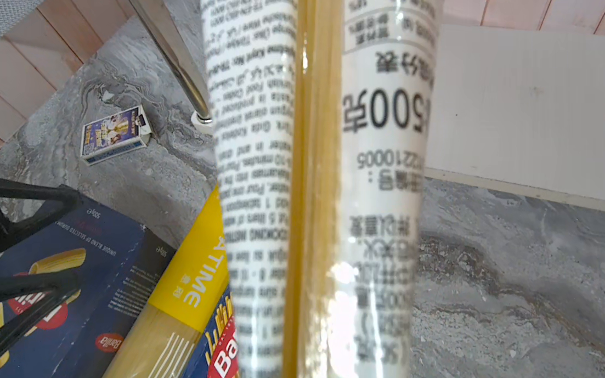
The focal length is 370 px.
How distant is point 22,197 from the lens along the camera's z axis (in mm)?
309

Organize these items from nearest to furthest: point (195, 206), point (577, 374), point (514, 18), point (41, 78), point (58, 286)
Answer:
point (58, 286)
point (577, 374)
point (195, 206)
point (514, 18)
point (41, 78)

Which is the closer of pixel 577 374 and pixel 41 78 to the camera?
pixel 577 374

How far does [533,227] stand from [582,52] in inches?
7.31

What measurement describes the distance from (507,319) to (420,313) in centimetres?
7.8

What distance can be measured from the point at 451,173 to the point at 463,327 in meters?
0.134

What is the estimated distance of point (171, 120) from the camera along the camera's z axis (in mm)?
535

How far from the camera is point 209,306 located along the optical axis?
37.2 centimetres

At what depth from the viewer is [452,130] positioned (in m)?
0.366

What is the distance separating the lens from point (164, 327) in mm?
367

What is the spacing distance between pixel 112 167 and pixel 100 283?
21.1 cm

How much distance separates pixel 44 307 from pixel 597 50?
546mm

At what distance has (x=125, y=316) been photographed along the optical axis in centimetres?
37.0

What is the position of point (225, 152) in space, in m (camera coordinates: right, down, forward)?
(-0.013, -0.006, 0.064)

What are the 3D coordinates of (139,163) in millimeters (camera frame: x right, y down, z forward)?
(-223, -35, 510)

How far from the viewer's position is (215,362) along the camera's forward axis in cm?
33.5

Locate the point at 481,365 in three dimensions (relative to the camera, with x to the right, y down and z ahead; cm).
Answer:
(15.8, 14.5, 33.0)

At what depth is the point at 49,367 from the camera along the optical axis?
12.99 inches

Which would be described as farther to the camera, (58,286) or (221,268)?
(221,268)

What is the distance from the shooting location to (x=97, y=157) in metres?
0.519

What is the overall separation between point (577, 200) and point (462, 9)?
34.4 cm

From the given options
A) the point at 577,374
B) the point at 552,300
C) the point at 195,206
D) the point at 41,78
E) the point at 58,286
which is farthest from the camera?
the point at 41,78

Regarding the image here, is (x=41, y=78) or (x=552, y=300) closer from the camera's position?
(x=552, y=300)
